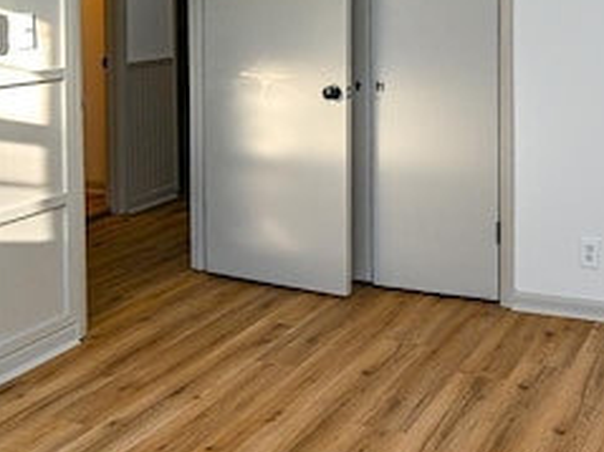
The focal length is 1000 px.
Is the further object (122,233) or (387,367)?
(122,233)

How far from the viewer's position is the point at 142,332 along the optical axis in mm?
4090

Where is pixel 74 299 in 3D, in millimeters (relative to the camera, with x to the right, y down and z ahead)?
(-848, 272, 3895)

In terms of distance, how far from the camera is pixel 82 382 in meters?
3.56

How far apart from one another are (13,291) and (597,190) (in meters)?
2.27

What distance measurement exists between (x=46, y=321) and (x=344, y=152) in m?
1.46

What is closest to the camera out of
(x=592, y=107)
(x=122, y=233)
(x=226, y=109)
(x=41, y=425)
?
(x=41, y=425)

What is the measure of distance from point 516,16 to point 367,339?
1.46 meters

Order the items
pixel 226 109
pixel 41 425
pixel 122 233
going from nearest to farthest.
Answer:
pixel 41 425
pixel 226 109
pixel 122 233

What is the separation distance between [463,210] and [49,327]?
1783mm

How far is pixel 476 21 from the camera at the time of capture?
419 centimetres

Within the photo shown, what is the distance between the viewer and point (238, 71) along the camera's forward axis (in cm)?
467

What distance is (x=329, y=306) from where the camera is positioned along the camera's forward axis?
14.4ft

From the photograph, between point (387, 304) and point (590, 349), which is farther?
point (387, 304)

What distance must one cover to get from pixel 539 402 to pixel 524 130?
133 cm

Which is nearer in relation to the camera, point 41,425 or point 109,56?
point 41,425

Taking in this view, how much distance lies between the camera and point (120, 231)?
591 cm

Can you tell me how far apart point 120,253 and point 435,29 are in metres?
2.12

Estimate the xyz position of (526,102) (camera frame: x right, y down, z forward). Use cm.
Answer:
(94, -52, 410)

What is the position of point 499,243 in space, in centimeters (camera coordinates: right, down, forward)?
(86, 8, 430)

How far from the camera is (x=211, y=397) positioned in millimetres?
3399

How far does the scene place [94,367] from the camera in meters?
3.71

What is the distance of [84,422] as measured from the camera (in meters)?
3.22
